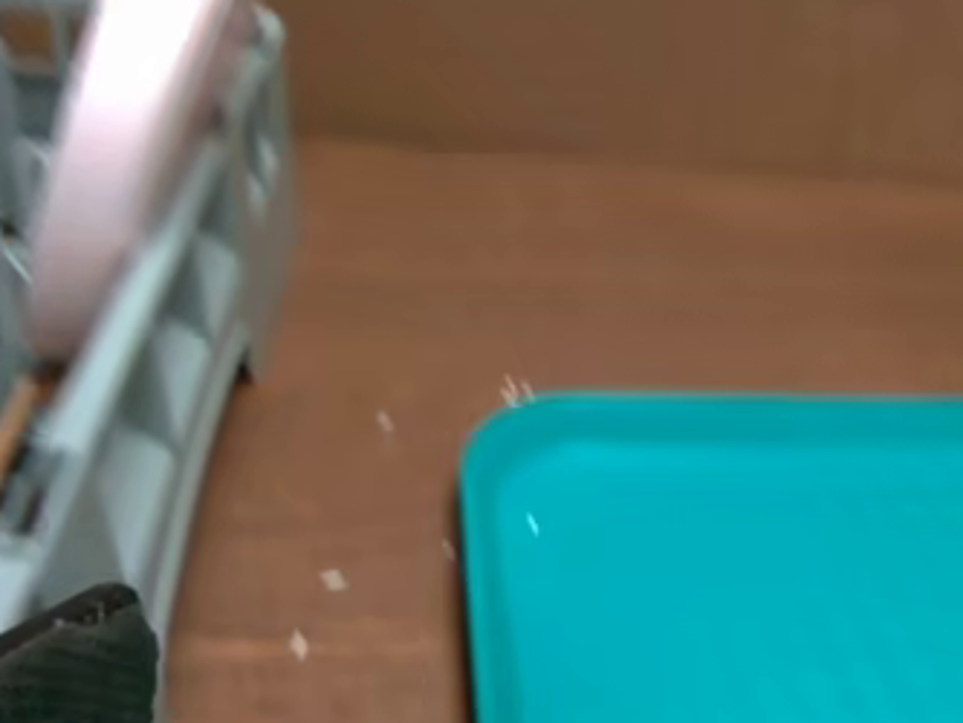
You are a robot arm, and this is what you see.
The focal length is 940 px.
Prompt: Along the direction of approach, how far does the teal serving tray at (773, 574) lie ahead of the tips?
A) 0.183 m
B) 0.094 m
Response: A

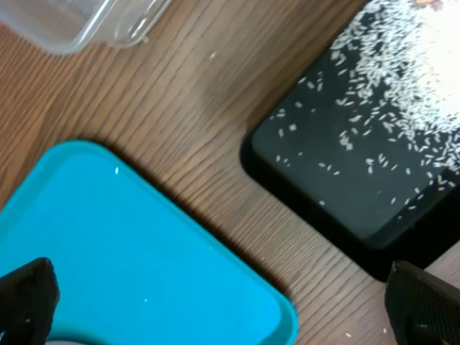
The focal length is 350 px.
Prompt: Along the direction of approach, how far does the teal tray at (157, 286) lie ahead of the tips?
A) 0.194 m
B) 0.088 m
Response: A

